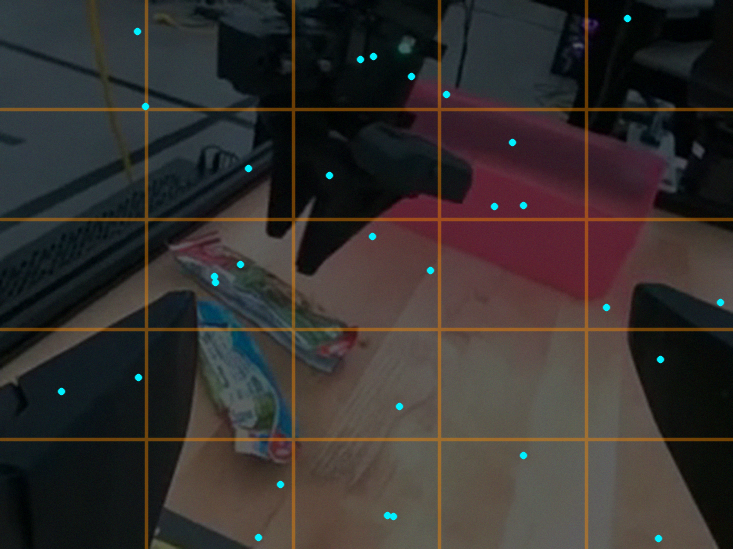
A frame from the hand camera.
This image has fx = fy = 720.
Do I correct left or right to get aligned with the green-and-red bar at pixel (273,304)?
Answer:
left
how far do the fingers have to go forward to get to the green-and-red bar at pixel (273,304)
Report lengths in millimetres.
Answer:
276
